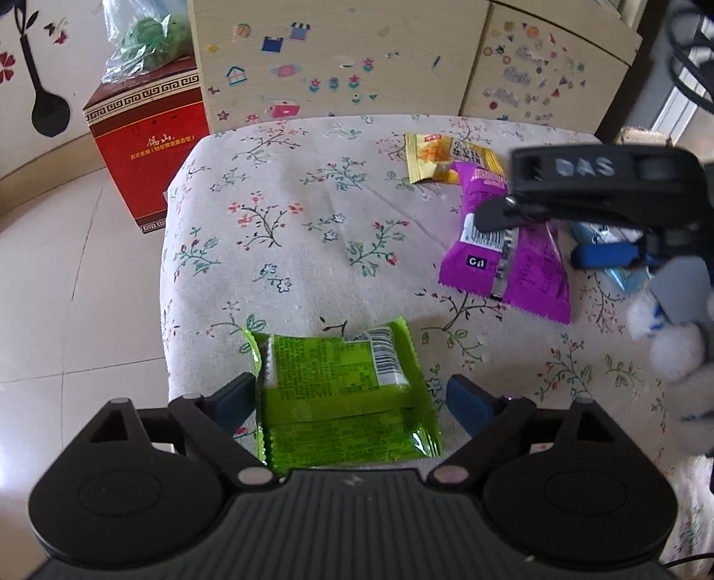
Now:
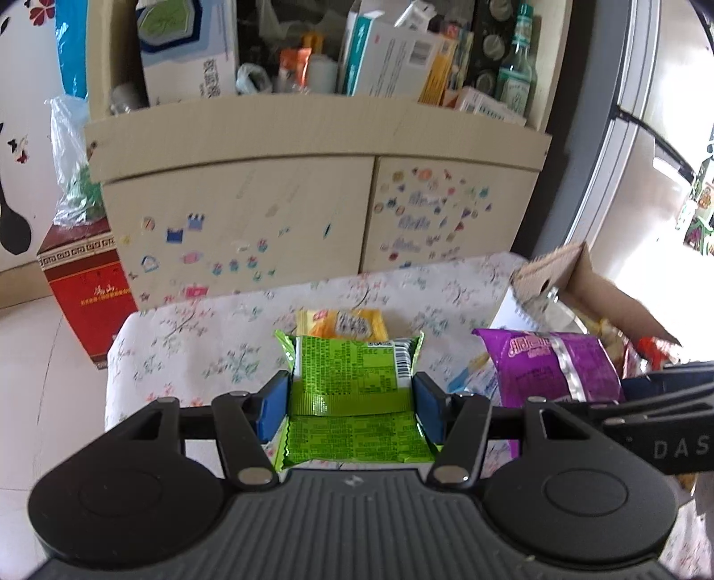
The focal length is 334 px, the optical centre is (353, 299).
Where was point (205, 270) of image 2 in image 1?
[300, 86]
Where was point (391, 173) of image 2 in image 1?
[503, 21]
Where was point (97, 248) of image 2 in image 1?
[155, 94]
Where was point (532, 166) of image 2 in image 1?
[623, 58]
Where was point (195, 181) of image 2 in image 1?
out of view
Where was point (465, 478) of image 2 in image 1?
on the gripper
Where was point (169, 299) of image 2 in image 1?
[252, 119]
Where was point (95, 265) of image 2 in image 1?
[151, 113]
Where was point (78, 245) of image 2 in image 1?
[133, 93]
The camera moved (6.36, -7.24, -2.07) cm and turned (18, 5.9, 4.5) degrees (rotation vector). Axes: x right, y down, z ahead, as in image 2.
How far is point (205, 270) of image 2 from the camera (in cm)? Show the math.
Match in image 1: (300, 86)
Lens distortion: too large to triangulate
Depth by eye ≈ 32.0 cm
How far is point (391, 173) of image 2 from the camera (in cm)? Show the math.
Match in image 1: (503, 21)
Lens distortion: too large to triangulate
Depth by eye ≈ 32.7 cm
